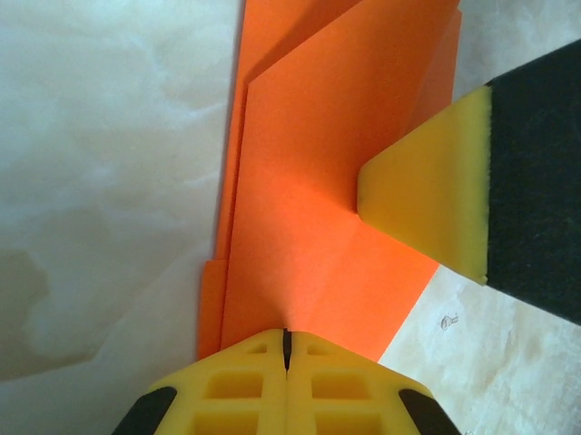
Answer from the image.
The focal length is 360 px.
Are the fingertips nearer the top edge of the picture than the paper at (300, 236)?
No.

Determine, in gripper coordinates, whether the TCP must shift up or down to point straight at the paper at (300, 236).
Shift up.

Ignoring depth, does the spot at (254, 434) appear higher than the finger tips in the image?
No.

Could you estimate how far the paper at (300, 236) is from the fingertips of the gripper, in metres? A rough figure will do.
It measures 0.03 metres.

